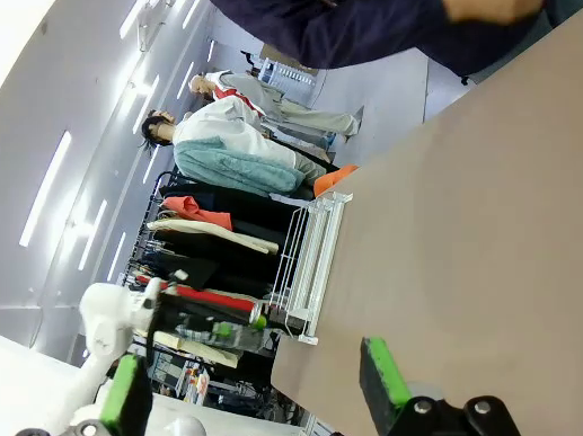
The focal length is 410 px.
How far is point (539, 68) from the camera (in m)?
0.44
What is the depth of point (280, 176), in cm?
223.8
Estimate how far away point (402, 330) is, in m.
0.60
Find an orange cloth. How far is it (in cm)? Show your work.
Position in the image: (186, 206)
Edges: (168, 198), (231, 227)
Span in pixels = sqrt((231 - 168)**2 + (227 - 198)**2) = 69 px
Physical span ~ 34.4 cm
Distance = focal length * physical span / span in pixels = 410 * 34.4 / 69 = 204.4 cm
